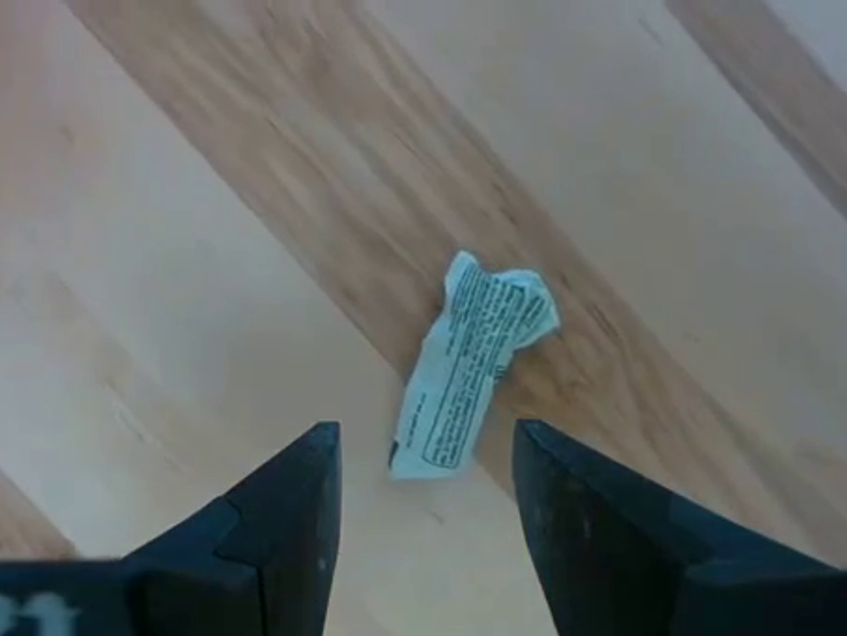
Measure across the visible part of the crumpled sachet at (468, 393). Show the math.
Actual size ≈ 4.6 cm
Endpoints: (439, 477), (513, 269)
Size in the image = √((513 - 439)² + (477 - 269)²) = 221 px
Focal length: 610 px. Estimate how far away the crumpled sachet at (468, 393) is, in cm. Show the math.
Distance from the camera = focal length · actual size / size in the image = 610 · 4.6 / 221 = 12.7 cm
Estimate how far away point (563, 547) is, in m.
0.084
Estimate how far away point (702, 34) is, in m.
0.121
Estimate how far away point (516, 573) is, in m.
0.139
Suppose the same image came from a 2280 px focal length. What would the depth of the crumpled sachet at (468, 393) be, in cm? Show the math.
Distance from the camera = focal length · actual size / size in the image = 2280 · 4.6 / 221 = 47.5 cm
